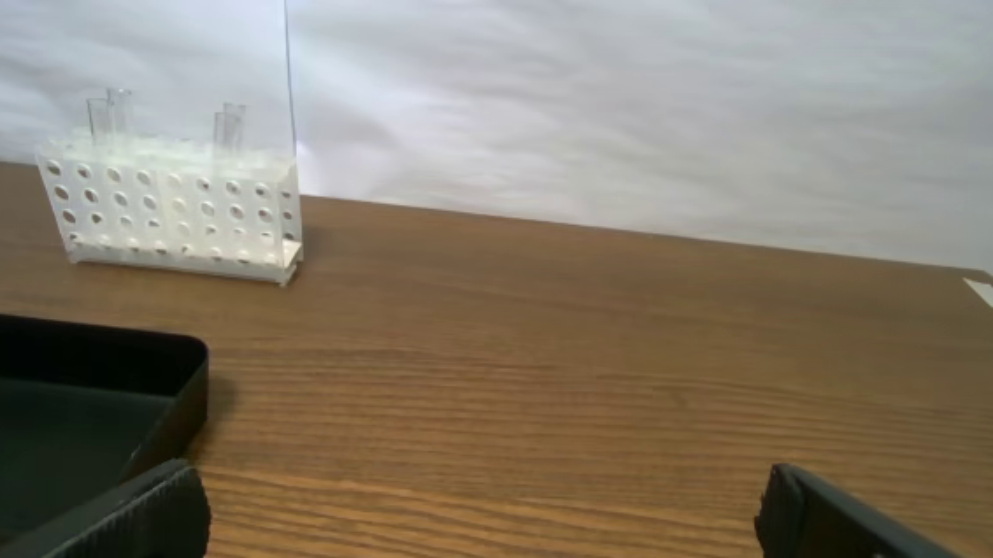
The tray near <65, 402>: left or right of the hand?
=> Left.
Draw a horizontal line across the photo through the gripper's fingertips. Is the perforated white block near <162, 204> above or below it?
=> Above.
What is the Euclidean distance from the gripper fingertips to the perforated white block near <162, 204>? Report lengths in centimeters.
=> 44.4 cm.
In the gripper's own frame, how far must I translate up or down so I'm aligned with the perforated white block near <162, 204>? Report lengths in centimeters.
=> Down 5.7 cm.
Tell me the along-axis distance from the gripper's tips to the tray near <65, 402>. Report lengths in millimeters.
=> 195 mm.
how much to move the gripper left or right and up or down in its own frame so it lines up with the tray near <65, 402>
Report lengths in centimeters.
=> Left 24.9 cm, down 12.8 cm.
